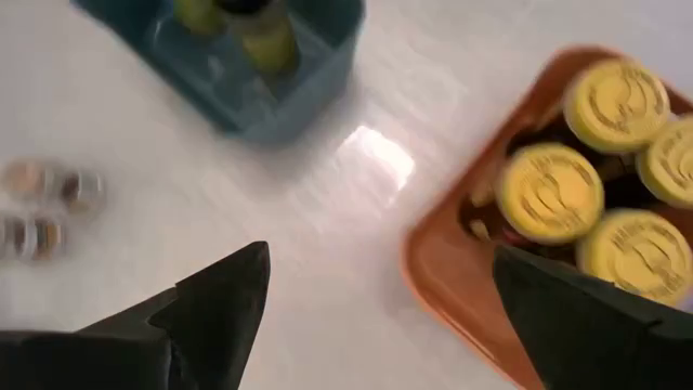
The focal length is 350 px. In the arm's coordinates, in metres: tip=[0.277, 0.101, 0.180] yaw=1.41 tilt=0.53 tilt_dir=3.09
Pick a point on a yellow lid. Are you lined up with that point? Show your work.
Yellow lid: pixel (549, 191)
Spot straight below the gripper: (377, 255)
Gap right in the picture: about 0.088 m
Gap up in the picture: about 0.033 m
Picture right, in the arm's axes = (cos(yaw), sin(yaw)) = (cos(1.41), sin(1.41)) = (0.160, 0.987)
Picture up, in the arm's axes = (-sin(yaw), cos(yaw)) = (-0.987, 0.160)
Move = gap right * picture right + gap up * picture up = 0.088 * (0.160, 0.987) + 0.033 * (-0.987, 0.160) = (-0.018, 0.092) m
New position = tip + move = (0.277, 0.101) + (-0.018, 0.092) = (0.259, 0.193) m
Length of the move = sqrt((-0.018)^2 + 0.092^2) = 0.094 m
Lined up (within 0.02 m)? 0.094 >= 0.02, so no
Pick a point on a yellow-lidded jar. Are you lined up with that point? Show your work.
Yellow-lidded jar: pixel (617, 98)
Spot straight below the gripper: (377, 255)
Gap right in the picture: about 0.129 m
Gap up in the picture: about 0.085 m
Picture right, in the arm's axes = (cos(yaw), sin(yaw)) = (cos(1.41), sin(1.41)) = (0.160, 0.987)
Picture up, in the arm's axes = (-sin(yaw), cos(yaw)) = (-0.987, 0.160)
Move = gap right * picture right + gap up * picture up = 0.129 * (0.160, 0.987) + 0.085 * (-0.987, 0.160) = (-0.063, 0.141) m
New position = tip + move = (0.277, 0.101) + (-0.063, 0.141) = (0.214, 0.242) m
Length of the move = sqrt((-0.063)^2 + 0.141^2) = 0.154 m
Lined up (within 0.02 m)? 0.154 >= 0.02, so no
